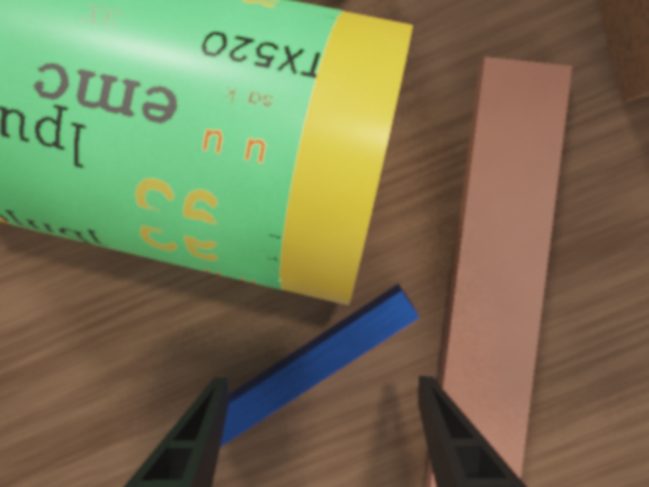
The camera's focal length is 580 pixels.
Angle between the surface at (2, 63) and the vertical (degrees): 88
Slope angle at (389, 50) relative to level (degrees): 39
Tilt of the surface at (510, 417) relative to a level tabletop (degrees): 0
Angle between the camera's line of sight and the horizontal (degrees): 85
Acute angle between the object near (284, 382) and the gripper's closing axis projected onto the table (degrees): 33
